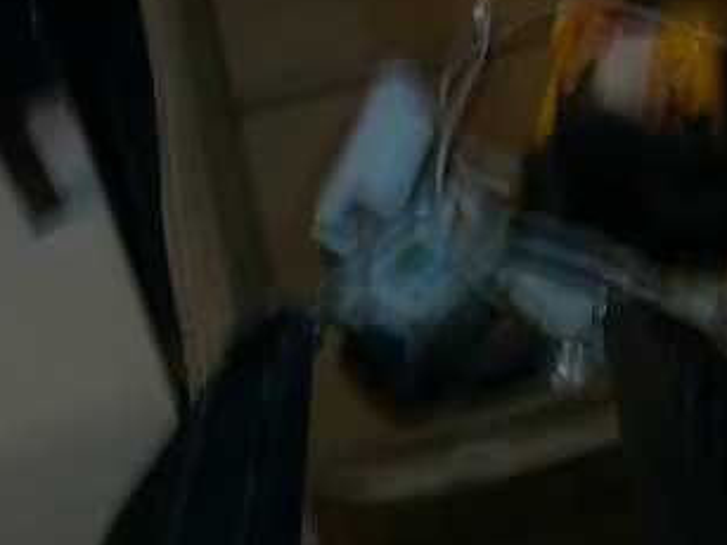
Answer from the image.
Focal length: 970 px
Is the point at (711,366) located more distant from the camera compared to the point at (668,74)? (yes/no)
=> No.
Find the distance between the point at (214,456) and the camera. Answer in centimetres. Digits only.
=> 8.0
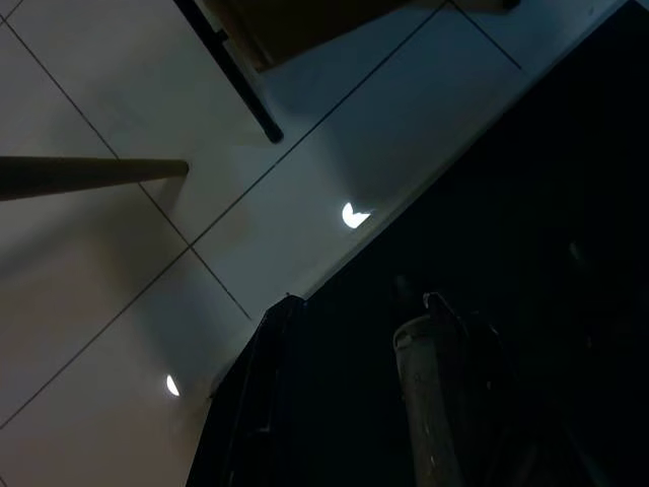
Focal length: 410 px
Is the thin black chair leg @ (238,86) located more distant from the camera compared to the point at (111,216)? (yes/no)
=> No.
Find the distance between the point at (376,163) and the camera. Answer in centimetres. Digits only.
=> 68.4
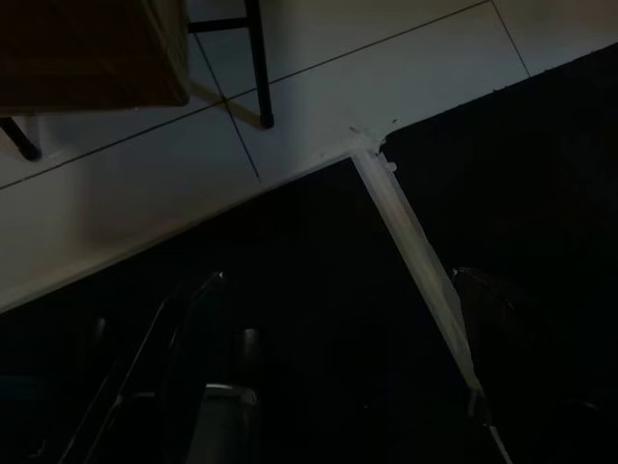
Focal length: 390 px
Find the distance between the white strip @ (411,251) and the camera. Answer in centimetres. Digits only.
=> 73.5
